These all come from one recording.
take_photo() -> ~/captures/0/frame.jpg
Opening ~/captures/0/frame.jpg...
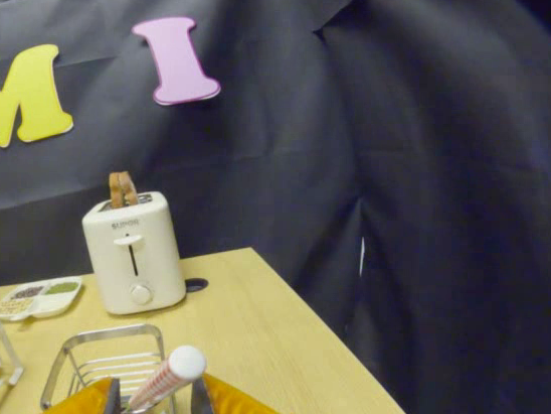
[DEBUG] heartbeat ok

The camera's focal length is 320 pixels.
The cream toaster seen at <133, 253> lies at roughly 38 centimetres from the camera.
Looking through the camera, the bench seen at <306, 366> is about 27 centimetres away.
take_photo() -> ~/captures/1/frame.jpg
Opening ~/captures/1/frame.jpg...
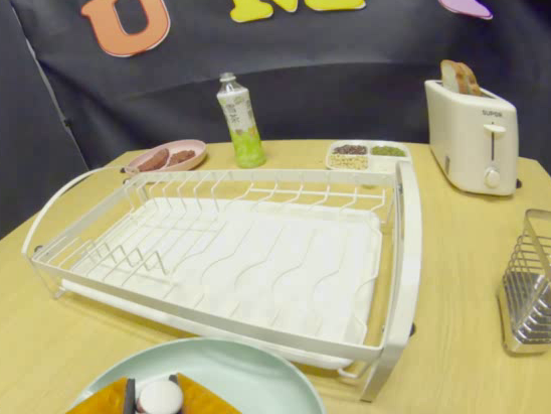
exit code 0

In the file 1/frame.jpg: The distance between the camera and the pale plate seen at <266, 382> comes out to 19 centimetres.
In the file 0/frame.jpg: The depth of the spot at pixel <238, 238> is 80 centimetres.
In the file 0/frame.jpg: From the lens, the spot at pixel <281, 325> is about 35 centimetres away.
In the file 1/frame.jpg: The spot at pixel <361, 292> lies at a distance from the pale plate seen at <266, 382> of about 14 centimetres.
